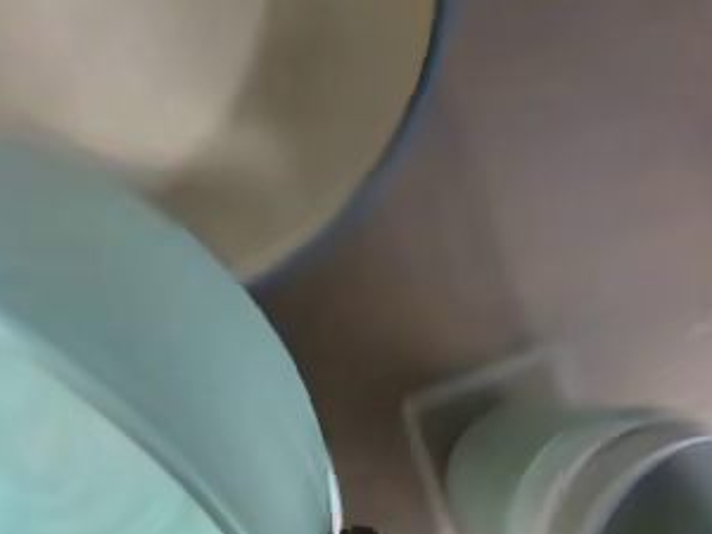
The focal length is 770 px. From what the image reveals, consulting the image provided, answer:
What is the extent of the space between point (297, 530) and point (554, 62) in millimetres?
270

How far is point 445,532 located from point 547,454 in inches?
4.10

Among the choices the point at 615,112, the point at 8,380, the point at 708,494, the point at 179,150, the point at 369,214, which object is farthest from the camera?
the point at 615,112

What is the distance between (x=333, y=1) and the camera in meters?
0.248

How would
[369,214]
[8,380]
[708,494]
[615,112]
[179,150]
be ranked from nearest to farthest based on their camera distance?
[8,380] → [708,494] → [179,150] → [369,214] → [615,112]

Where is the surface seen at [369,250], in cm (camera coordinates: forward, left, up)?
(29.6, -0.5, 0.6)

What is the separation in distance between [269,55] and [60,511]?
179 millimetres

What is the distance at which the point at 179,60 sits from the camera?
0.264 m

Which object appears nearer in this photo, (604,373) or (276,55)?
(276,55)

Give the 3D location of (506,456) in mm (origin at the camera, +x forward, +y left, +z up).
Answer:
(236, -46, -58)

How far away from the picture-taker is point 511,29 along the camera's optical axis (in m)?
0.309

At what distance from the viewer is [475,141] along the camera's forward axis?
0.305m

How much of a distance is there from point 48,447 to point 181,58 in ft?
0.568

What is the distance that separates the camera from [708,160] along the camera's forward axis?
0.323m

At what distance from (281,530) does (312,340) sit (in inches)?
8.46

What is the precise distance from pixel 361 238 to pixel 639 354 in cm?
12.4

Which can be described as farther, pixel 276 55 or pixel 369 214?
pixel 369 214

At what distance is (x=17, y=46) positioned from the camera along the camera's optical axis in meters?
0.254

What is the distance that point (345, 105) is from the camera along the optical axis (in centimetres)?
23.1

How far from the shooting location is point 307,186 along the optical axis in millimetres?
222

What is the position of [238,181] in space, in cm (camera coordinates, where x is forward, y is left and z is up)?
(24.8, 3.8, 2.7)

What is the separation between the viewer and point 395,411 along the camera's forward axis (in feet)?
0.969
